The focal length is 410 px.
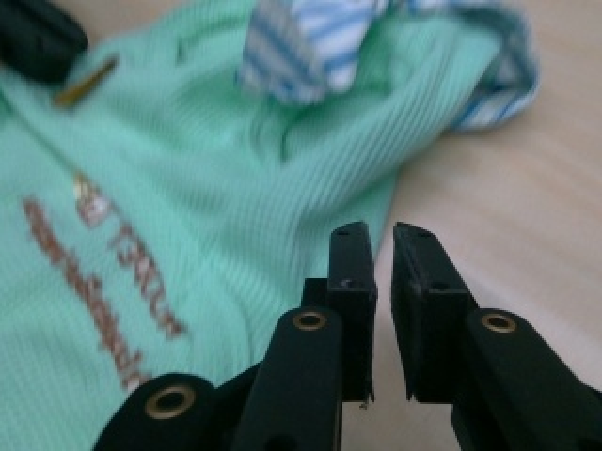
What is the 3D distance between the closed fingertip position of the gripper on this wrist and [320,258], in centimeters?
1.4

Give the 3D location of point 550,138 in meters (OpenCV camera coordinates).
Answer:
(0.093, -0.033, 0.144)

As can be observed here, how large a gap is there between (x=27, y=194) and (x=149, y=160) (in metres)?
0.048

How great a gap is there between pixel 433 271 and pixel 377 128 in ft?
0.167

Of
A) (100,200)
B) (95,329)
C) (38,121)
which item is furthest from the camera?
(38,121)

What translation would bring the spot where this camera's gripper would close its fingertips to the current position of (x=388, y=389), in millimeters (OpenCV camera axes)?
(5, 39, 0)

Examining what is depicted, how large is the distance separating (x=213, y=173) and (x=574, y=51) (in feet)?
0.516

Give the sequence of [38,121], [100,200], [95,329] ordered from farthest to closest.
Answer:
[38,121] > [100,200] > [95,329]

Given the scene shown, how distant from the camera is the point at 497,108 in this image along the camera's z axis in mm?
147

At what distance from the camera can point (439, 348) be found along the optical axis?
0.225 ft

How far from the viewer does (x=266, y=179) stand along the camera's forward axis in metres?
0.117

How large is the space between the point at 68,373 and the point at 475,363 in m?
0.119

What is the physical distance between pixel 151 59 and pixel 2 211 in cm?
8.5

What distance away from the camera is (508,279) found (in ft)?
0.401

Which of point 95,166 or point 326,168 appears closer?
point 326,168

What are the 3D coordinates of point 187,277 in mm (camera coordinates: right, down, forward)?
(-31, 14, 118)

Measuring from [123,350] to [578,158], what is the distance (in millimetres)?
164

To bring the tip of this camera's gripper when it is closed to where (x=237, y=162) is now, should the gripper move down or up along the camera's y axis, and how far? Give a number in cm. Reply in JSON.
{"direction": "up", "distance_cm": 2.9}

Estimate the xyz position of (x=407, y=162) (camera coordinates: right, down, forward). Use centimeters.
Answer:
(3.9, -2.3, 14.8)

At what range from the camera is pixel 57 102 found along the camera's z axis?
184 mm

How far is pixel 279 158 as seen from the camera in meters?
0.145

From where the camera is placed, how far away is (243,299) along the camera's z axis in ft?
0.351

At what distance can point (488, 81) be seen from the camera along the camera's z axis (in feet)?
0.488

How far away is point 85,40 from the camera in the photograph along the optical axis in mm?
188

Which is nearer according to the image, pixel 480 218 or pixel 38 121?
pixel 480 218

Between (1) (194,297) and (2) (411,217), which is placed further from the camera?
(2) (411,217)

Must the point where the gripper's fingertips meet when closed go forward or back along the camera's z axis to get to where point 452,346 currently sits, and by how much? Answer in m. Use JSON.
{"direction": "back", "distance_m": 0.043}
